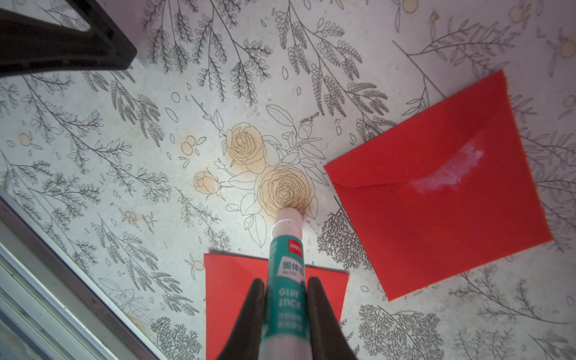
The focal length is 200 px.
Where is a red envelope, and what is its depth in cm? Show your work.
Pixel: (435, 188)
Edge pixels: (412, 117), (483, 264)
Span in pixels = sqrt((483 - 412)^2 + (264 - 117)^2) = 163 px
Actual span: about 10.7 cm
Distance = focal length * actual span / span in pixels = 200 * 10.7 / 163 = 13.1 cm
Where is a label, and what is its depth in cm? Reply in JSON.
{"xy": [286, 311], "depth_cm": 7.0}
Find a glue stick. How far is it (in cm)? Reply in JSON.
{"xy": [285, 340], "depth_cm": 6.3}
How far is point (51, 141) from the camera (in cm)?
13.8
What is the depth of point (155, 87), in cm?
12.6
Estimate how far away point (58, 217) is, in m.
0.153
